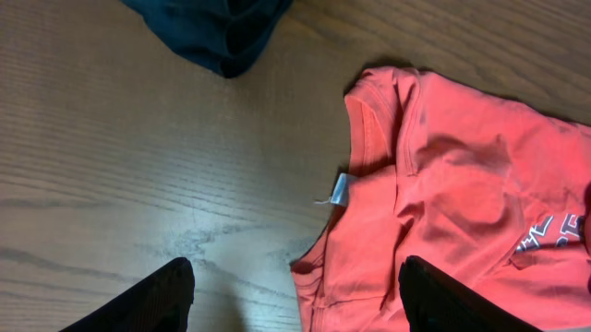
How far from the camera would you say the spot at pixel (1,117) is? Measure in centimeters. Tell me briefly.
=> 23.7cm, roughly.
How far from the camera would you say the spot at pixel (512,34) is? Measure in centimeters. Tell me briefly.
=> 31.1cm, roughly.
How far from the camera would you say the spot at pixel (355,237) is? Measure in centimeters. Tell me briefly.
=> 30.2cm, roughly.
How far from the camera would you say the spot at pixel (118,259) is? Measure in centimeters. Tell me briefly.
=> 27.2cm, roughly.
